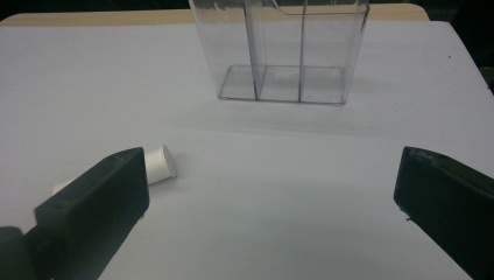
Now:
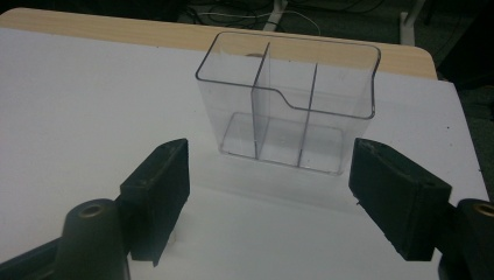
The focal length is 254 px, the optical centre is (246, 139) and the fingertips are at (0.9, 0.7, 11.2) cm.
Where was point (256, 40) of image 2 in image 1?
out of view
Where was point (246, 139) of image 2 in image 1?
[245, 85]
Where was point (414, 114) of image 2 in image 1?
[411, 50]
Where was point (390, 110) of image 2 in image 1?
[386, 49]
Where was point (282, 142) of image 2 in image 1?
[281, 84]
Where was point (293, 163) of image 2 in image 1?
[294, 99]
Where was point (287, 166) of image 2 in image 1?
[288, 103]
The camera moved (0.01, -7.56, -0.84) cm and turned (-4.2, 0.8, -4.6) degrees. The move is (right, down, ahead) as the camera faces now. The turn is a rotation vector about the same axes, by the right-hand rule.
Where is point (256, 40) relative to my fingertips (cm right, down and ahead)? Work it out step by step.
In image 1: out of view, so can't triangulate
Depth by eye ≈ 20.7 cm
Right of the camera = (x - centre x) * depth / focal length = (256 - 246) * 20.7 / 254 = 0.8 cm
Down from the camera = (y - centre y) * depth / focal length = (40 - 139) * 20.7 / 254 = -8.1 cm
From the fingertips = (right, down, depth) - fingertips = (0.8, -8.1, 20.7) - (0.9, 0.7, 11.2) = (-0.1, -8.8, 9.5) cm
Would closing now pinch that exact spot? no
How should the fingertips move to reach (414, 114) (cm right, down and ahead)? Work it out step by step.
In image 1: (411, 50)
Lens distortion: small
Corrected for the turn = (411, 50) rotated by (4.2, -0.8, 4.6) degrees = (418, 43)
Shift in y = 43 - 114 = -71 px
Pixels from centre = 43 - 139 = -96 px
Depth = (focal length * move down - pixels from centre * move ahead) / shift = (254 * (-7.56) - (-96) * (-0.84)) / (-71) = (-1920.24 - 80.64) / (-71) = -2000.88 / (-71) = 28.2 cm
Right of the camera ≈ 18.8 cm
Down from the camera ≈ -2.8 cm
From the fingertips = (right, down, depth) - fingertips = (18.8, -2.8, 28.2) - (0.9, 0.7, 11.2) = (17.9, -3.5, 17.0) cm
Would closing now pinch that exact spot? no
